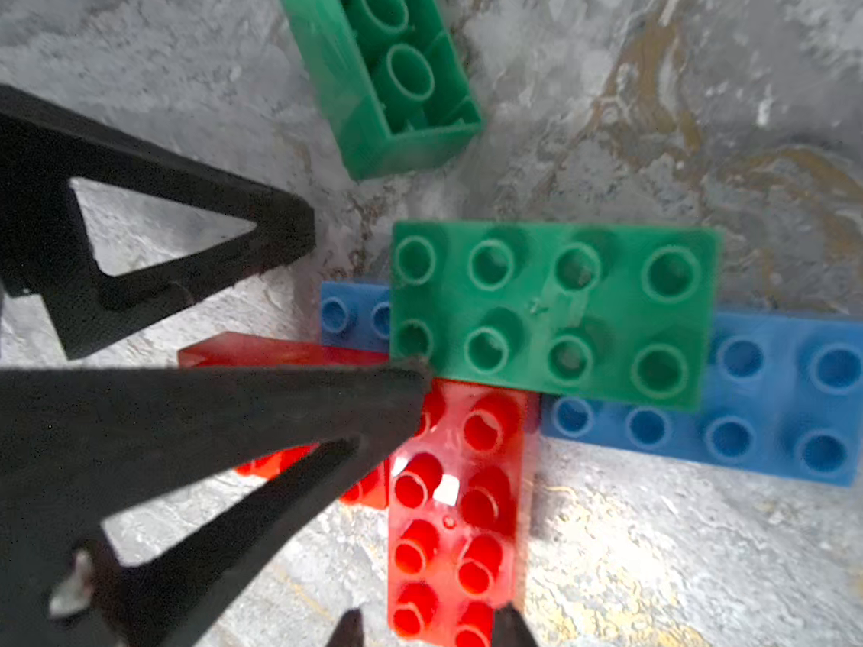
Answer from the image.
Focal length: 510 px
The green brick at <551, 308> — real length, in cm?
6.3 cm.
